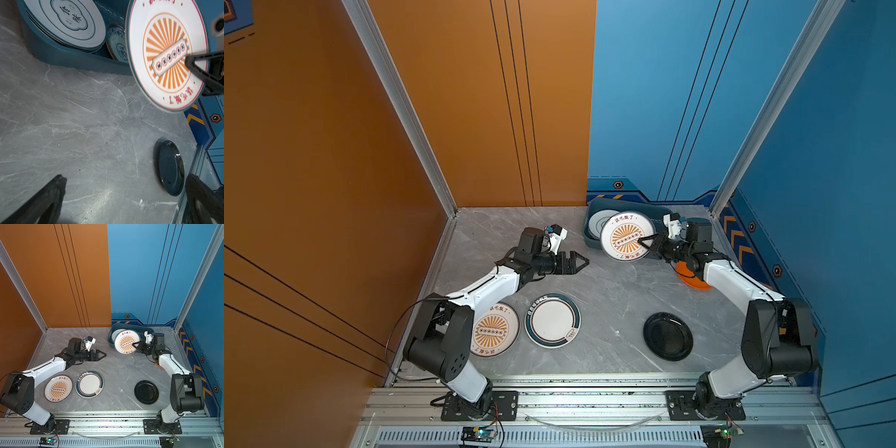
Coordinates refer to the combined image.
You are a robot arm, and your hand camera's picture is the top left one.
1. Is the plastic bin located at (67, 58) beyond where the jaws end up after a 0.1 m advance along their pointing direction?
yes
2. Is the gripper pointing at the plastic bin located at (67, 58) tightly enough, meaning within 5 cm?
no
